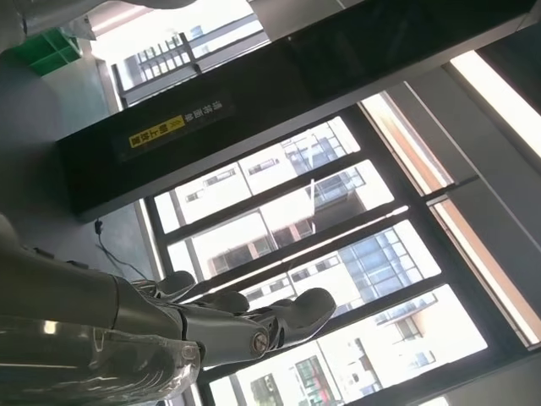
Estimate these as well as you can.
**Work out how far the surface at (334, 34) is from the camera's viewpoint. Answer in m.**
0.596m

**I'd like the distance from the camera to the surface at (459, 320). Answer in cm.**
250.1cm

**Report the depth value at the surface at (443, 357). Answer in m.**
2.463m

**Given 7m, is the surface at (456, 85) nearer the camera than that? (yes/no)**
yes

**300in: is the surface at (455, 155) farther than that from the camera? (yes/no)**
no

